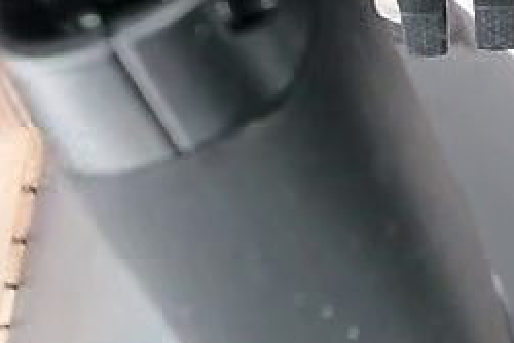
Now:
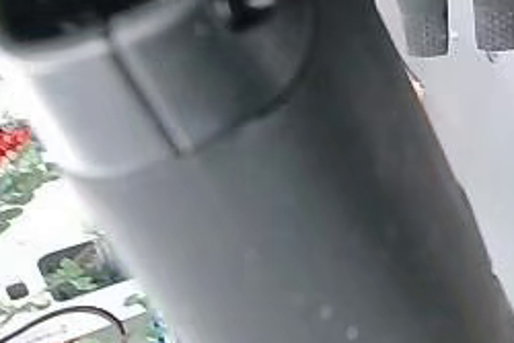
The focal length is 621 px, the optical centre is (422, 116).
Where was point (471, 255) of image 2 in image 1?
on the gripper
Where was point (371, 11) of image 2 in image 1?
on the gripper
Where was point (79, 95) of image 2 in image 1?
on the gripper
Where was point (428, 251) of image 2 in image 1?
on the gripper
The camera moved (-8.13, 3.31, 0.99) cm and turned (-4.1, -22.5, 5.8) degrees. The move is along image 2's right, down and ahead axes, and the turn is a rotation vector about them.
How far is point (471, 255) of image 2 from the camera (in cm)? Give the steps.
Same point in image 1: it moves with the camera, so can't triangulate
Depth by eye ≈ 8.3 cm
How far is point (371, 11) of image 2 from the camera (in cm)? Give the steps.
Same point in image 1: it moves with the camera, so can't triangulate
Depth by eye ≈ 6.9 cm
